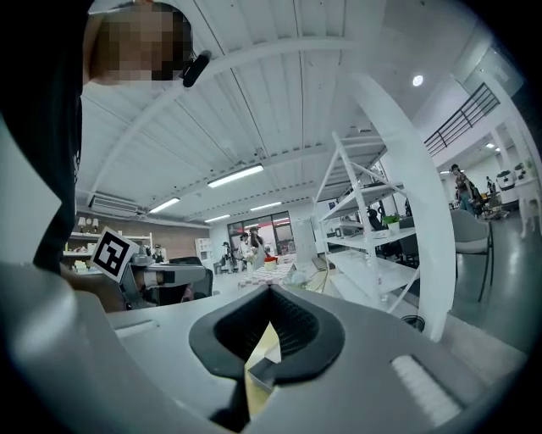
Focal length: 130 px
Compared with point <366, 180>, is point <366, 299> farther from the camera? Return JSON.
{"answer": false}
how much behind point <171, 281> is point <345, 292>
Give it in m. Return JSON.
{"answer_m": 1.52}
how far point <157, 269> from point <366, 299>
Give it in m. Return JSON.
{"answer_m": 2.04}
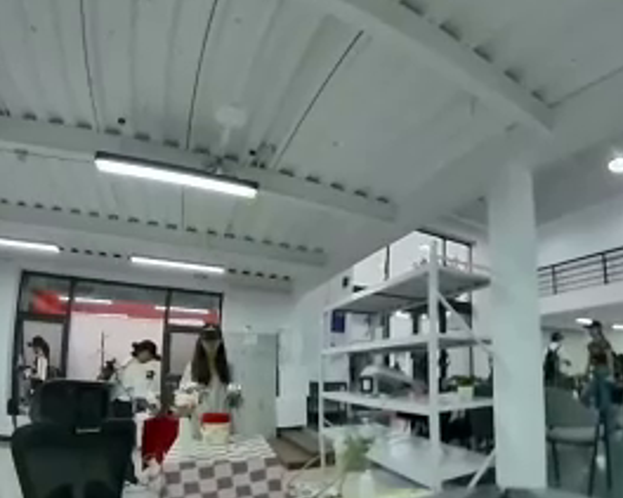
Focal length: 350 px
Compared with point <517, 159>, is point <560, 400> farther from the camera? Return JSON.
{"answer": false}
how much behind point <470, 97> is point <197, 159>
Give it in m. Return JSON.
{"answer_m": 1.12}
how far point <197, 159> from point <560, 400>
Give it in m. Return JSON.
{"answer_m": 3.30}
